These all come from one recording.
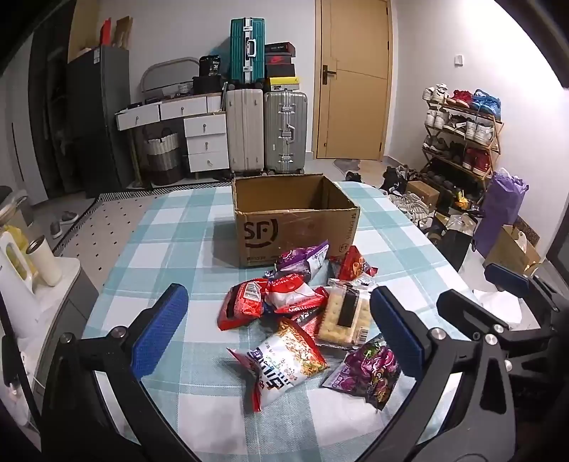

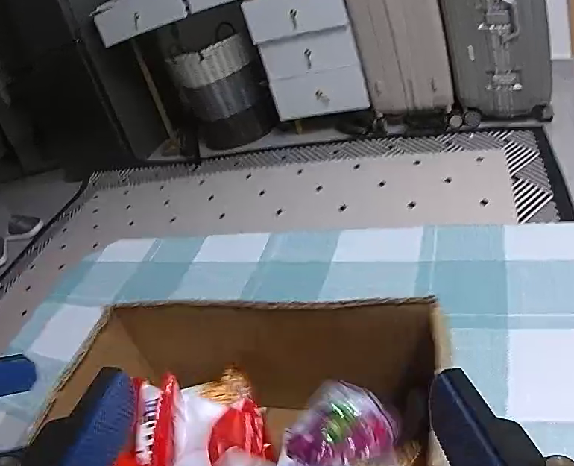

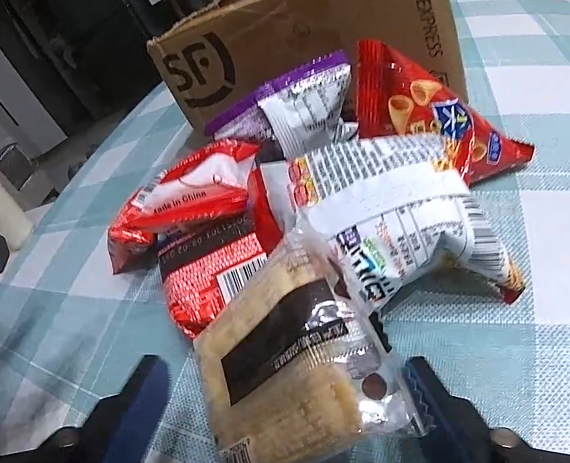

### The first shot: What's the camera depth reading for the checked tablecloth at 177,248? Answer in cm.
About 41 cm

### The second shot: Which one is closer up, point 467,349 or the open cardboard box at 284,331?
The open cardboard box at 284,331

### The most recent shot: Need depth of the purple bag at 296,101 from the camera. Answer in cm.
About 18 cm

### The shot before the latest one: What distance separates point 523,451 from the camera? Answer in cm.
About 7 cm

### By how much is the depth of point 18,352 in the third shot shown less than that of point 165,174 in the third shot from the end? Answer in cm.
144 cm

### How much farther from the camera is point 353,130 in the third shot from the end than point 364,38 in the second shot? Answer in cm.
83 cm

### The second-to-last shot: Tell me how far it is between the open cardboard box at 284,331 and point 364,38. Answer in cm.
About 137 cm

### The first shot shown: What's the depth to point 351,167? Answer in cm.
About 214 cm

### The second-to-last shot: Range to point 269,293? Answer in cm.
About 38 cm

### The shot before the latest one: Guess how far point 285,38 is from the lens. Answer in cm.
About 147 cm

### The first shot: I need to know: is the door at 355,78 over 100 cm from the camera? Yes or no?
Yes

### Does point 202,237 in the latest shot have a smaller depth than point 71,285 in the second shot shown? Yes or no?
Yes

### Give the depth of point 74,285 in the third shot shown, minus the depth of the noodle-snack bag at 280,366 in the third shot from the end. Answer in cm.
7 cm

